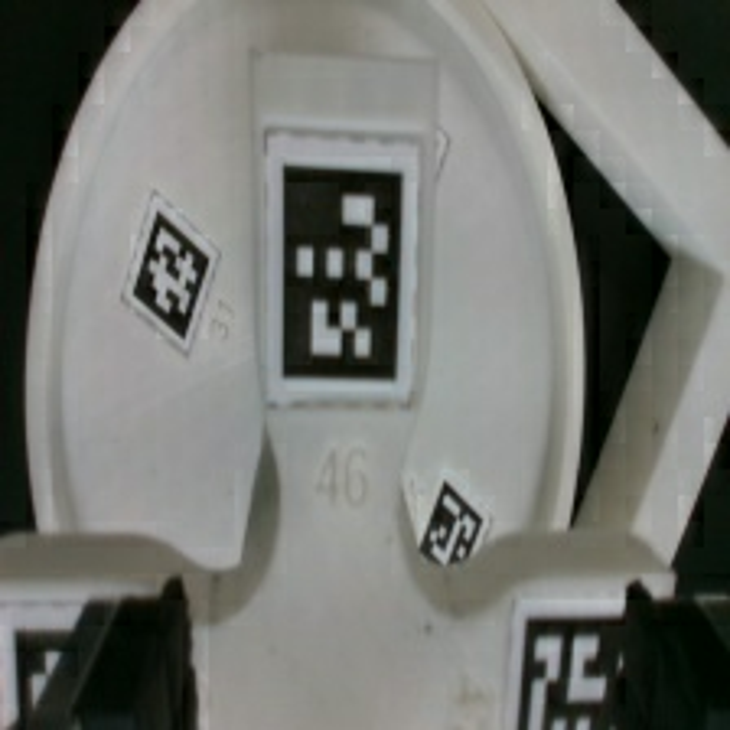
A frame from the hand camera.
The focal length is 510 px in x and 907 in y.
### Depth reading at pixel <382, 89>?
8.3 centimeters

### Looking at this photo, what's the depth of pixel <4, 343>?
18.7 centimeters

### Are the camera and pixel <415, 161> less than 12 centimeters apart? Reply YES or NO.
YES

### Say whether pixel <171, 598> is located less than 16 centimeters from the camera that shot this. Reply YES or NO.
YES

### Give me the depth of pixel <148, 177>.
17.9 centimeters

